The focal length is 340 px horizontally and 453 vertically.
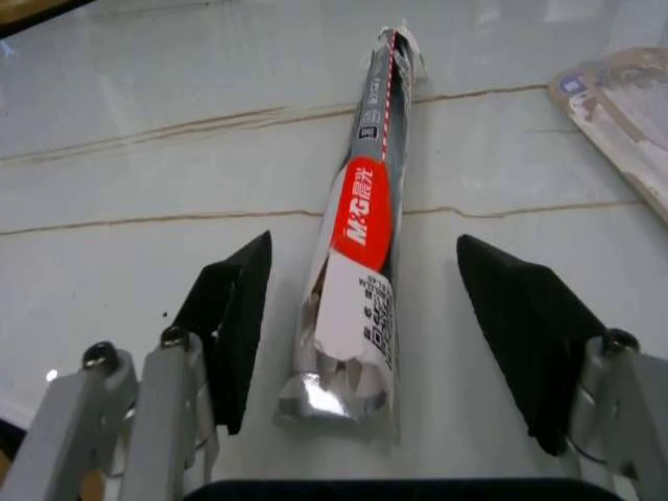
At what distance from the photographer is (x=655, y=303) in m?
0.11

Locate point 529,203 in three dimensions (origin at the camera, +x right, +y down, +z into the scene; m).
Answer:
(0.090, -0.017, 0.152)

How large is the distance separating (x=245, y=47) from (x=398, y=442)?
332 mm

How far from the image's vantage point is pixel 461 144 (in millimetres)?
187

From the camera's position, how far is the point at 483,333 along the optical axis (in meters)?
0.12

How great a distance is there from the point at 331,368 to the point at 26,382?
12.8 cm

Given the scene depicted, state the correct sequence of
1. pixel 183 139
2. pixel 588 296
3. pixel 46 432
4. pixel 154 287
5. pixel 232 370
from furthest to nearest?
1. pixel 183 139
2. pixel 154 287
3. pixel 588 296
4. pixel 232 370
5. pixel 46 432

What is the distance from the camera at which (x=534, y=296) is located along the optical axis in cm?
9.4

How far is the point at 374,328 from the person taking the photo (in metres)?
0.09

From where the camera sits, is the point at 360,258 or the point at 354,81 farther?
the point at 354,81

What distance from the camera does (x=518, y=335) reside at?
98 millimetres

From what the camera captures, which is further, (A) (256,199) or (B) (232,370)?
(A) (256,199)

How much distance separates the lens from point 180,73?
12.70 inches

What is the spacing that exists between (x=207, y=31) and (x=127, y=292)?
0.33m

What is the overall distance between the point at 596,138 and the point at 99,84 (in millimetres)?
412

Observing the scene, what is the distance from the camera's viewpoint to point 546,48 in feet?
0.81

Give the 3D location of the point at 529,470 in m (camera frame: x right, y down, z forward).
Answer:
(0.054, 0.045, 0.091)

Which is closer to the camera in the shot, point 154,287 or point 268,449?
point 268,449

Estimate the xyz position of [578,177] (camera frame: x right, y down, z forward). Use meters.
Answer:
(0.117, -0.026, 0.158)

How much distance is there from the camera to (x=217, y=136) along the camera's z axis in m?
0.23

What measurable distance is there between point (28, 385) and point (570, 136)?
264 millimetres

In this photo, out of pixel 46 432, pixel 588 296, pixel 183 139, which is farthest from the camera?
pixel 183 139

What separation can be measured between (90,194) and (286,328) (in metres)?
0.16
